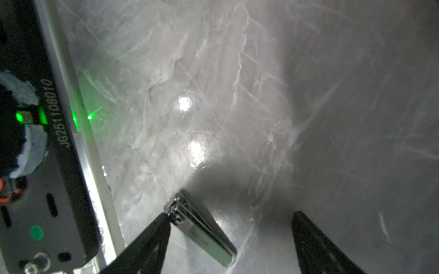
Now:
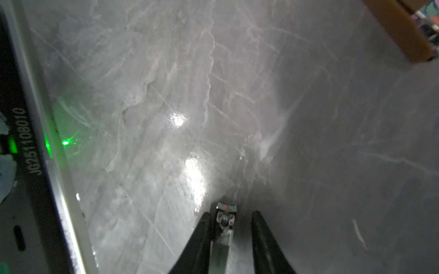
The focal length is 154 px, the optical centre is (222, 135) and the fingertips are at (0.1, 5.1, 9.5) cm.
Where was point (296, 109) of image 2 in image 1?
[332, 96]
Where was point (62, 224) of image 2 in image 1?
[90, 195]
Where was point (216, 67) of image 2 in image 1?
[249, 46]
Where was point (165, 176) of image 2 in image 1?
[190, 156]
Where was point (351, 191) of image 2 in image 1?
[381, 185]
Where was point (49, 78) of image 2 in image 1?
[74, 49]
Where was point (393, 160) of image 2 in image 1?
[431, 156]
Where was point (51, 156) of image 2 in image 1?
[78, 129]
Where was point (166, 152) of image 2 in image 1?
[191, 133]
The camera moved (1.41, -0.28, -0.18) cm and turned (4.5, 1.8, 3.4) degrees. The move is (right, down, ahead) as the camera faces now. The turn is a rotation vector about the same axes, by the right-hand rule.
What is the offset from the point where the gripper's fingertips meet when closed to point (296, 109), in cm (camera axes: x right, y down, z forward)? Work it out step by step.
Same point in image 1: (332, 96)
Lens distortion: small
Without the rotation = (332, 96) rotated by (-4.5, -1.8, -3.4) degrees = (321, 103)
Parallax in x = 321 − 296 = 25 px
Pixels from centre = 321 − 222 = 99 px
Depth = (focal length × move right − pixels from centre × move ahead) ÷ parallax = (154 × 1.41 − 99 × (-0.18)) ÷ 25 = (217.14 − (-17.82)) ÷ 25 = 234.96 ÷ 25 = 9.4 cm
Right of the camera ≈ 4.5 cm
Down from the camera ≈ -1.4 cm
From the fingertips = (right, down, depth) − fingertips = (4.5, -1.4, 9.4) − (0.1, 5.1, 9.5) = (4.4, -6.5, -0.1) cm
If I closed now, would that point be between the fingertips? no
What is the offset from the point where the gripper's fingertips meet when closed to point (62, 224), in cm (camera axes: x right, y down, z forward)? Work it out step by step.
Same point in image 1: (90, 195)
Lens distortion: small
Without the rotation = (90, 195) rotated by (-4.5, -1.8, -3.4) degrees = (81, 220)
Parallax in x = 81 − 62 = 19 px
Pixels from centre = 81 − 222 = -141 px
Depth = (focal length × move right − pixels from centre × move ahead) ÷ parallax = (154 × 1.41 − (-141) × (-0.18)) ÷ 19 = (217.14 − 25.38) ÷ 19 = 191.76 ÷ 19 = 10.1 cm
Right of the camera ≈ -10.5 cm
Down from the camera ≈ 5.5 cm
From the fingertips = (right, down, depth) − fingertips = (-10.5, 5.5, 10.1) − (0.1, 5.1, 9.5) = (-10.6, 0.4, 0.6) cm
If I closed now, would that point be between the fingertips? no
